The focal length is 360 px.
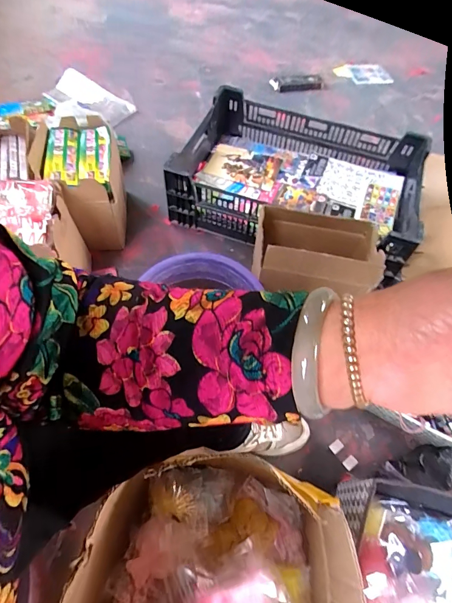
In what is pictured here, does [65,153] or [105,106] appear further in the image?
[105,106]

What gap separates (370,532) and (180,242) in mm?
795

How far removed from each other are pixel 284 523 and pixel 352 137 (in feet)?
3.11

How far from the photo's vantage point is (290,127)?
102.7cm

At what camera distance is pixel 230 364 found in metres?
0.20

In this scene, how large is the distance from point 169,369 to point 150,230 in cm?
85.7

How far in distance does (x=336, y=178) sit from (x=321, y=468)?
29.73 inches

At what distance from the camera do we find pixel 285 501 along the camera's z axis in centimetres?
58.3

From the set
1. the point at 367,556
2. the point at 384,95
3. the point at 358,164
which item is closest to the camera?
the point at 367,556

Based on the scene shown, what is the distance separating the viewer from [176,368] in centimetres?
21.1

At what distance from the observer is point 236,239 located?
951 mm

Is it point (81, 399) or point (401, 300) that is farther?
point (81, 399)

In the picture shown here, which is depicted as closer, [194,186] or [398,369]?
[398,369]

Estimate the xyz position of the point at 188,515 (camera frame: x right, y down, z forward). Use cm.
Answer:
(-5.8, 33.2, 55.5)

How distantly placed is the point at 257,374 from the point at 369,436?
64.0cm

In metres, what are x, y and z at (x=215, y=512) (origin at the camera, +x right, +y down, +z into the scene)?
(-0.016, 0.347, 0.588)

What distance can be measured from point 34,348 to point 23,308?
2.5cm

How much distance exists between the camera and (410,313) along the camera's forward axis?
0.559 ft

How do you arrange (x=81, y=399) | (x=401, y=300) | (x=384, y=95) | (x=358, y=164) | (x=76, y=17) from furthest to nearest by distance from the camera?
(x=76, y=17) → (x=384, y=95) → (x=358, y=164) → (x=81, y=399) → (x=401, y=300)

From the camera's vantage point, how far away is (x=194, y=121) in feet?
4.15

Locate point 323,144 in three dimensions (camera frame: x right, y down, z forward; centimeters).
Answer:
(28.0, -45.0, 103.1)

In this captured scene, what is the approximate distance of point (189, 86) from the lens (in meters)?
1.38

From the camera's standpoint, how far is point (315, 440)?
71.2 cm
